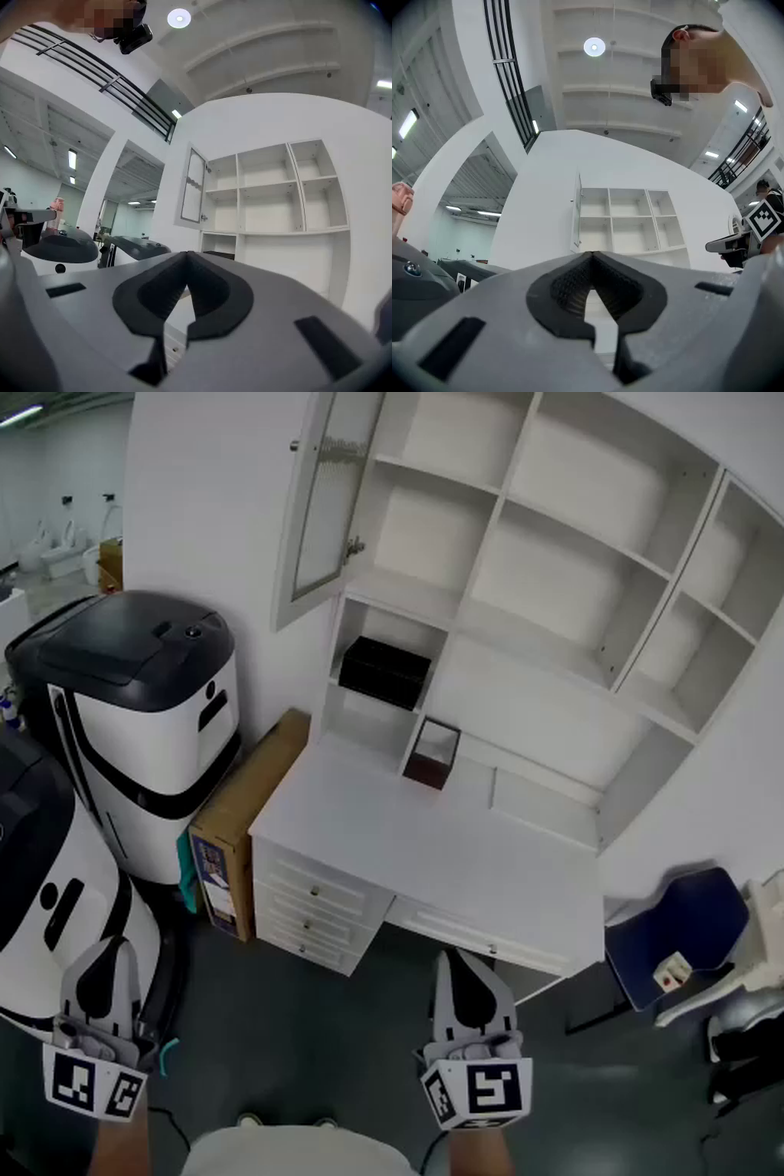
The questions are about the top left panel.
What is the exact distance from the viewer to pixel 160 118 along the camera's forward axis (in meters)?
2.195

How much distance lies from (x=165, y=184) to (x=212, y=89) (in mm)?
4373

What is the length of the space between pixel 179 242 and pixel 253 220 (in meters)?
0.803

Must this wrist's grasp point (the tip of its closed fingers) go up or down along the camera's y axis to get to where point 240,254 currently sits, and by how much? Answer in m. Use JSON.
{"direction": "down", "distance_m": 0.358}

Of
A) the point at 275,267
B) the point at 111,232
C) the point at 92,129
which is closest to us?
the point at 275,267

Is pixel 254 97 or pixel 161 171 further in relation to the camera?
pixel 161 171

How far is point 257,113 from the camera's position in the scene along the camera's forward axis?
1.223 metres

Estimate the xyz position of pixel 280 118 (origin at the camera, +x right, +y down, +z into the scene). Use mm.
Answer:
(978, -865, 1021)

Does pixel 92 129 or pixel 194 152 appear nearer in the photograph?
pixel 194 152

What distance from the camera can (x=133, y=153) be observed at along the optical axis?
1910 millimetres

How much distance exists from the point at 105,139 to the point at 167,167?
1.349m

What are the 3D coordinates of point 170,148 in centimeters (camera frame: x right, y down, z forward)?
(-48.6, -92.5, 209.7)

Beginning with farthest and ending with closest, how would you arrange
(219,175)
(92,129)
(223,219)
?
(92,129)
(219,175)
(223,219)

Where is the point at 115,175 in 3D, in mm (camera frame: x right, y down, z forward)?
(-2408, -632, 2971)

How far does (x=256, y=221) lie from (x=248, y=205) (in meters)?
0.155

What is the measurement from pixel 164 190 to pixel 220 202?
0.967 m

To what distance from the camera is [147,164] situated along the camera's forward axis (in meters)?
2.389

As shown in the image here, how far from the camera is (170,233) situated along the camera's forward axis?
136.6 centimetres

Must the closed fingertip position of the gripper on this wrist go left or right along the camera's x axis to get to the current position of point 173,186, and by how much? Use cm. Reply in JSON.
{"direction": "left", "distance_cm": 30.8}

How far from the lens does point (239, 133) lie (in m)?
1.289

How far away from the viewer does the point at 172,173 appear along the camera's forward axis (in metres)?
1.759

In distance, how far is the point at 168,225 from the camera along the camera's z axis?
1433mm

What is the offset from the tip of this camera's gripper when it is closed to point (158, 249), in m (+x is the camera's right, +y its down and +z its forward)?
(-0.291, 0.394, 0.765)

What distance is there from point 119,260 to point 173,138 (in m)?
2.210

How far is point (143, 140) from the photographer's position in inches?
64.92

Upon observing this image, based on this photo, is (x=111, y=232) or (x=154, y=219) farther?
(x=111, y=232)

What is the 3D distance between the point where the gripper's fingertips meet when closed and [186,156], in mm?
786
